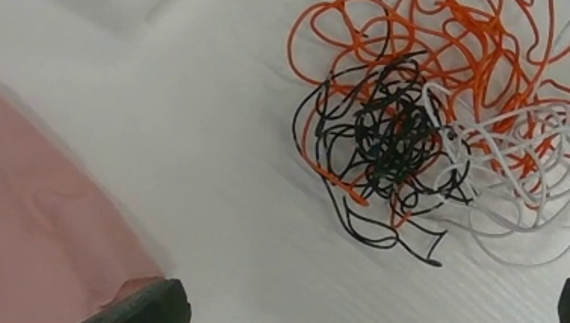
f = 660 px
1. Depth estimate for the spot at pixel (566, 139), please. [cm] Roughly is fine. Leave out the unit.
32
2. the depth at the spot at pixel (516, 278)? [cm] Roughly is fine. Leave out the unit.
31
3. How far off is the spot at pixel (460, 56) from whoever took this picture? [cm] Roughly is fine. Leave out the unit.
32
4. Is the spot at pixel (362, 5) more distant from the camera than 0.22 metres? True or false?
True.
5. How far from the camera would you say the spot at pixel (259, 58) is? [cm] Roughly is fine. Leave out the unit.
33
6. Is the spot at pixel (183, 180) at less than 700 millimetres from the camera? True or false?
True.
